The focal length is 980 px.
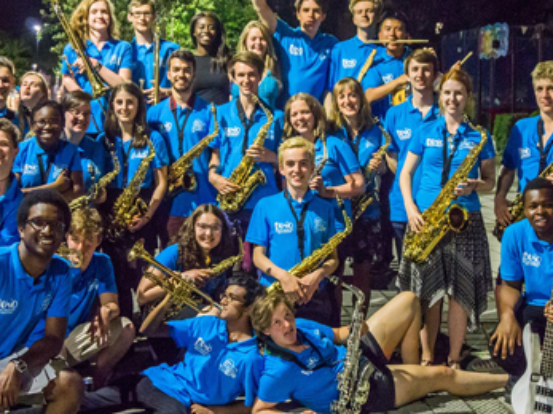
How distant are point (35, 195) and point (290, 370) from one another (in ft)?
4.96

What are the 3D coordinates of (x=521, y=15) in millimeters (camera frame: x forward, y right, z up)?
(25157, 6282, 4917)

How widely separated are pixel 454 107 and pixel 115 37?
3039mm

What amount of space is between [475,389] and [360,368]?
0.90 m

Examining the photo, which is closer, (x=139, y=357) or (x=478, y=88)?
(x=139, y=357)

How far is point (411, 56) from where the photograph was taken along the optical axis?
6.67 m

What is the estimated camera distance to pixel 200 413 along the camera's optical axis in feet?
16.5

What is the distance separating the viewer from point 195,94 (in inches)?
278

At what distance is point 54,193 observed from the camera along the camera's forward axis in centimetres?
473

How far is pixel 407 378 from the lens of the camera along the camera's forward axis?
5.43 meters

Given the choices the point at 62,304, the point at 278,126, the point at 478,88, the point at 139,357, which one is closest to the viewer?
the point at 62,304

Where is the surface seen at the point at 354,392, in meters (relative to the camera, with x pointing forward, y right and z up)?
(5.03, 0.40, -0.95)

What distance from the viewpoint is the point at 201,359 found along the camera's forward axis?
16.7ft

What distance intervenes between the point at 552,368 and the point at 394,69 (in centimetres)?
324

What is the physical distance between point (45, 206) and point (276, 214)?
166 cm

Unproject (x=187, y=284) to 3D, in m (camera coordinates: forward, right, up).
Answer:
(5.58, -0.51, -0.44)

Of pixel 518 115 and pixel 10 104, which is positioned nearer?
pixel 10 104

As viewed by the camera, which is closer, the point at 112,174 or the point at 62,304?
the point at 62,304

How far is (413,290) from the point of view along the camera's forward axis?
6.03 meters

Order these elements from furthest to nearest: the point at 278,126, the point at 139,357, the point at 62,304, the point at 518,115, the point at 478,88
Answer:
the point at 478,88, the point at 518,115, the point at 278,126, the point at 139,357, the point at 62,304

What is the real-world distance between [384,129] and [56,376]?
330 cm

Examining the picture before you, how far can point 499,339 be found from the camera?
5.24 meters

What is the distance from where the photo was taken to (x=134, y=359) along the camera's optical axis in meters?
5.52
